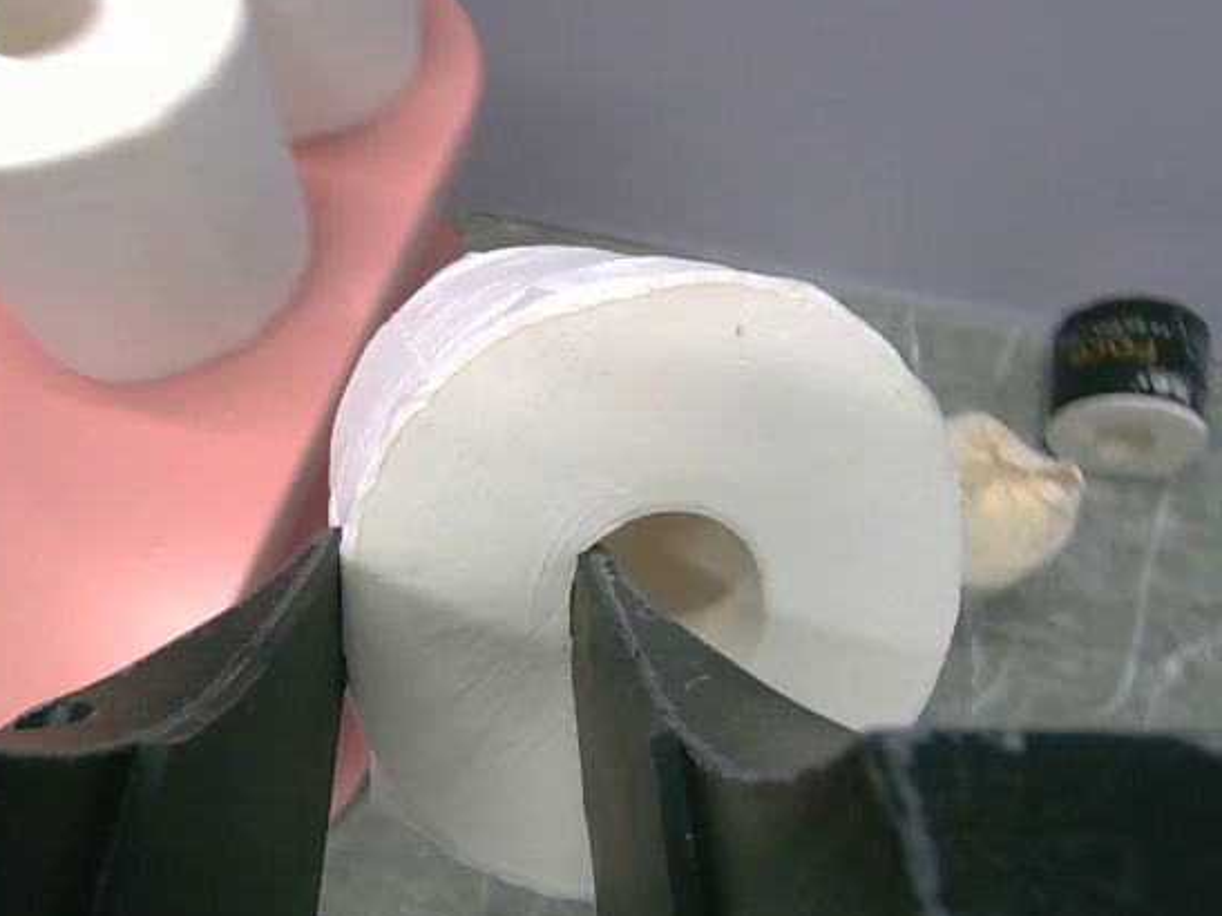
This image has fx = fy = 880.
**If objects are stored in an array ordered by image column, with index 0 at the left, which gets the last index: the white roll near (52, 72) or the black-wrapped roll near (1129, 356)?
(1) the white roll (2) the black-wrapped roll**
2

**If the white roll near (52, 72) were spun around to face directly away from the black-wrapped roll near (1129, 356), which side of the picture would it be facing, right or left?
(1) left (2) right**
1

